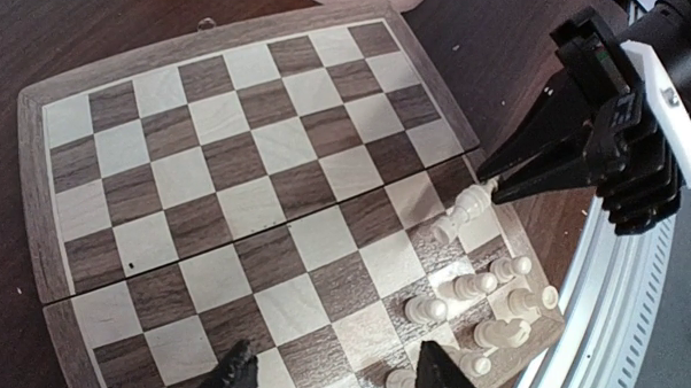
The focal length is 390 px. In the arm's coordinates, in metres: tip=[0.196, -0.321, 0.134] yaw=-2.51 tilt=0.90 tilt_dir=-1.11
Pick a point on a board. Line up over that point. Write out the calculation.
Board: at (238, 181)
Going straight down, the gripper lands at: (298, 347)
Error right in the picture ≈ -0.037 m
Error up in the picture ≈ 0.087 m
Picture right, in the arm's axes = (cos(yaw), sin(yaw)) = (cos(-2.51), sin(-2.51)) = (-0.807, -0.590)
Picture up, in the arm's axes = (-sin(yaw), cos(yaw)) = (0.590, -0.807)
Move = error right × picture right + error up × picture up = -0.037 × (-0.807, -0.590) + 0.087 × (0.590, -0.807) = (0.081, -0.048) m
Goal = tip + move = (0.196, -0.321) + (0.081, -0.048) = (0.277, -0.369) m
Distance to move = √(0.081² + (-0.048)²) = 0.094 m
Lined up before the move (within 0.02 m)? 0.094 ≥ 0.02, so no
